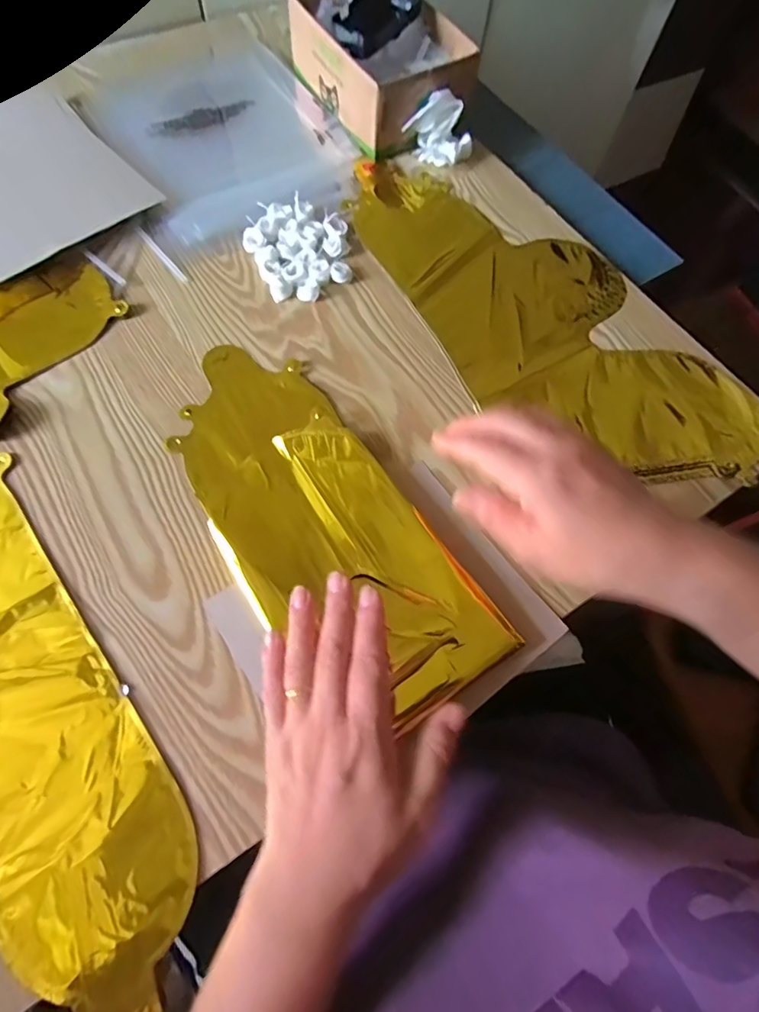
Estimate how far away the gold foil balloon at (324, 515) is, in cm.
35.7
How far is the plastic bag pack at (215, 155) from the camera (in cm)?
52.2
